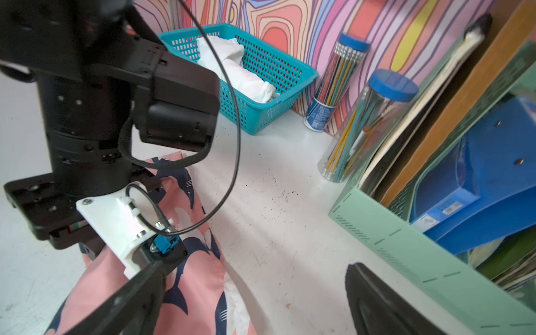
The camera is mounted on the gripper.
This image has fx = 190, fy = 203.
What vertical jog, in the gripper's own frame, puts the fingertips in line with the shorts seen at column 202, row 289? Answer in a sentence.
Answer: The gripper should go 0.153m down.
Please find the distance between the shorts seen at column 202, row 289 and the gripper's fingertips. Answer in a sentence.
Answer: It measures 0.192m.
